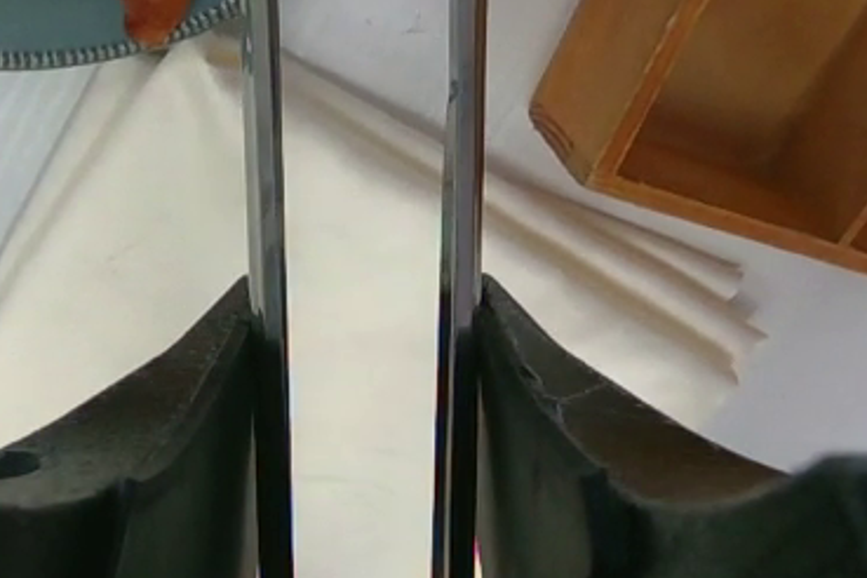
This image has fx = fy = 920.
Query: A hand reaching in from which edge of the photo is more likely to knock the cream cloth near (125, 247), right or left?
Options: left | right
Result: left
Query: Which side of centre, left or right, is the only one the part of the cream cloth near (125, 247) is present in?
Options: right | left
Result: left
